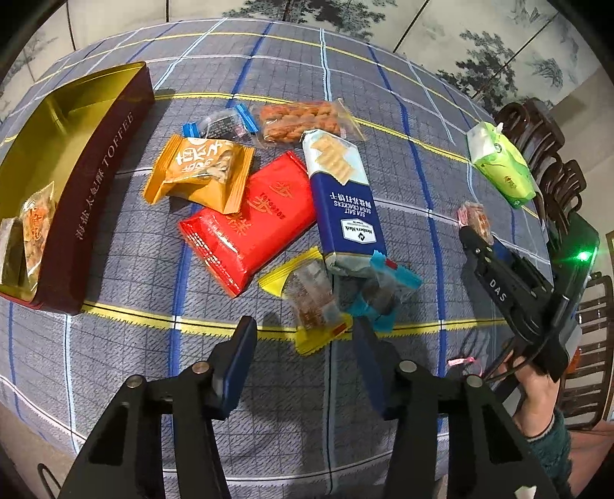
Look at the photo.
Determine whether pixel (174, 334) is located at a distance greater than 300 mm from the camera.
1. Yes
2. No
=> 2.
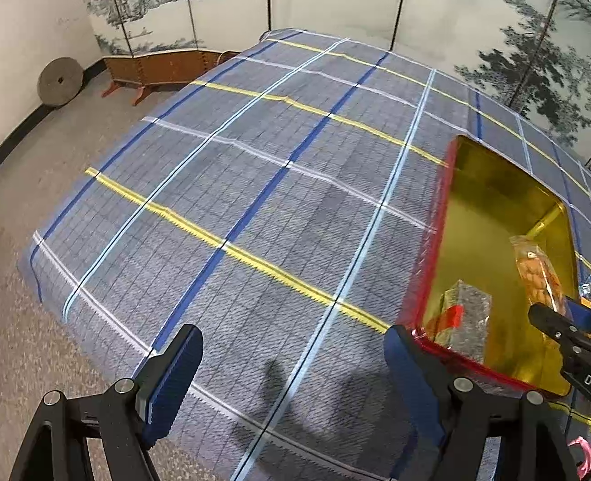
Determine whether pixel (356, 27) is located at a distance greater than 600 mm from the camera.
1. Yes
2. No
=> 1.
